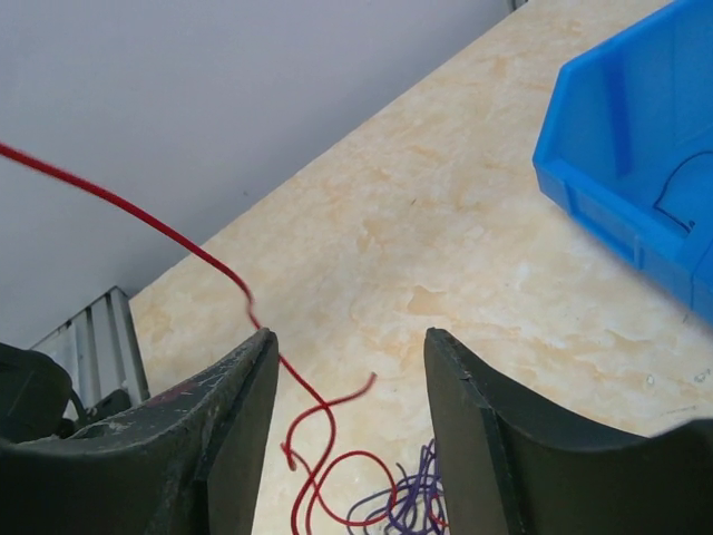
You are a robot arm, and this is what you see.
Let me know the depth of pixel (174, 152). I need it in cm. 60.8 centimeters.
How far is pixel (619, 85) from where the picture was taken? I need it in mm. 330 millimeters.
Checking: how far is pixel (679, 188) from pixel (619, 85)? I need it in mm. 89 millimeters.
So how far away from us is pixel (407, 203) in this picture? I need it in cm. 48.9 centimeters.
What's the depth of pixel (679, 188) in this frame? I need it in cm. 34.7 centimeters.
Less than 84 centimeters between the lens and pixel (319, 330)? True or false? True.
